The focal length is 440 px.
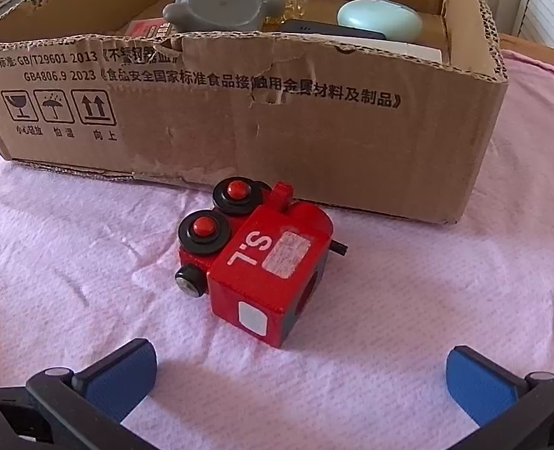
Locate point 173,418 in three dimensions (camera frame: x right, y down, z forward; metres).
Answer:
(-0.035, 0.064, 0.137)

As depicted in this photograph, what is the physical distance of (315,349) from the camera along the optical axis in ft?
0.51

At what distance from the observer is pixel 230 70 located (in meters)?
0.15

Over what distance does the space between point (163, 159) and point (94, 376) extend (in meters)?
0.12

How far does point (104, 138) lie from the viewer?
19.7 cm

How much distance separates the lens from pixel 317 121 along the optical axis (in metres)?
0.16

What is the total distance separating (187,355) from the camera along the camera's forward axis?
0.15 metres

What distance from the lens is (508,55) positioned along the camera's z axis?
30.5 centimetres

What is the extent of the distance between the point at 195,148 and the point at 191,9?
0.06m

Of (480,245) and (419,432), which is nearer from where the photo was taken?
(419,432)

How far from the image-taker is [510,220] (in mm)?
192

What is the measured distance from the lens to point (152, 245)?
7.37 inches

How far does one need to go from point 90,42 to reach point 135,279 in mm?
98

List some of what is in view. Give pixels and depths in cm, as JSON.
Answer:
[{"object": "red toy train", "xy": [258, 252], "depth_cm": 14.9}]

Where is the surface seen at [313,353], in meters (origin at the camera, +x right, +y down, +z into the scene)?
(0.012, 0.045, 0.153)

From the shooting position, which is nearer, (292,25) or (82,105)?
(82,105)

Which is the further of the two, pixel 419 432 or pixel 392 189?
pixel 392 189

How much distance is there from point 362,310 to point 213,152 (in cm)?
8.9
